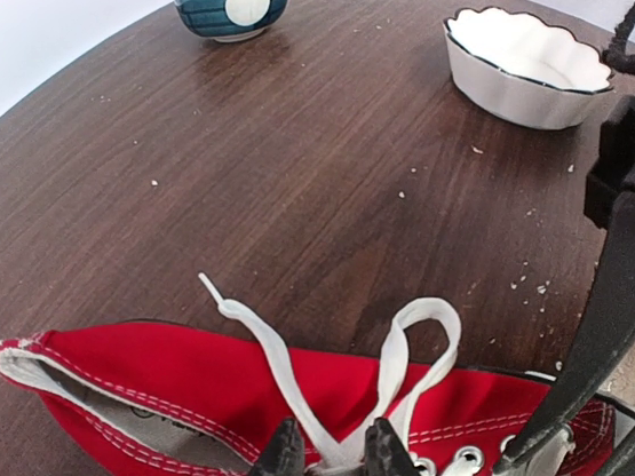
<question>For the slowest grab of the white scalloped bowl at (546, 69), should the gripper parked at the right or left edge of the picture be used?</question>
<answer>Left</answer>
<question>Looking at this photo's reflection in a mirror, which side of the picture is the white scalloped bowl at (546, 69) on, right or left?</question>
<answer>Left</answer>
